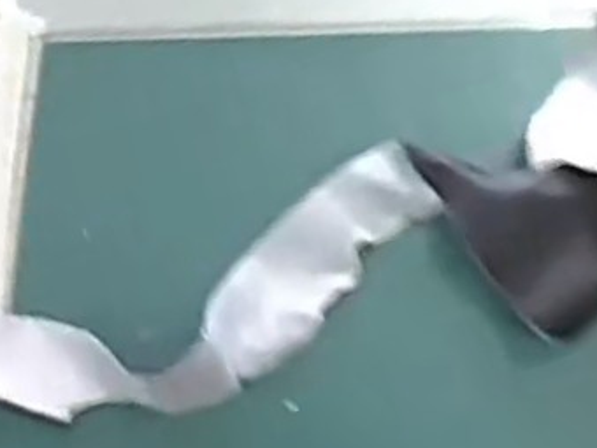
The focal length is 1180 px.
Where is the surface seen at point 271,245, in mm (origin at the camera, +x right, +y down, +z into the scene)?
(-7, 5, 292)

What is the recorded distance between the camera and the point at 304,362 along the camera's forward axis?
29.0 centimetres

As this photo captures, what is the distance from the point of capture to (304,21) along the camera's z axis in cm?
31.1

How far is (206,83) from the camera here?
0.308m

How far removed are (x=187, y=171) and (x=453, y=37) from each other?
0.255 ft

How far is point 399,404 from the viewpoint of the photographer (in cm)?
29.7

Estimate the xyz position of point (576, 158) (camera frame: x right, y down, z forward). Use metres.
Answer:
(0.066, -0.015, 0.283)

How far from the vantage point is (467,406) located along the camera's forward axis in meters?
0.300

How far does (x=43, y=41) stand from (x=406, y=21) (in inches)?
3.75

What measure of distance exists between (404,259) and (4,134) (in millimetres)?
107

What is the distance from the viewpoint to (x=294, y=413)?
28.8cm

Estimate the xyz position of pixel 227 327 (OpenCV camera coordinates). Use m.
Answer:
(-0.017, 0.025, 0.288)

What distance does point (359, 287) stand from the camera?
0.294 metres

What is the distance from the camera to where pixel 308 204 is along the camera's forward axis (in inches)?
11.59

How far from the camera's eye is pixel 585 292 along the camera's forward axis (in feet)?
0.905

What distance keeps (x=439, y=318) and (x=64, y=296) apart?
9.5 cm

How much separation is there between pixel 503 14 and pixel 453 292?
0.241 feet

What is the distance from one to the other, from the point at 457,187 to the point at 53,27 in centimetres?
11.3
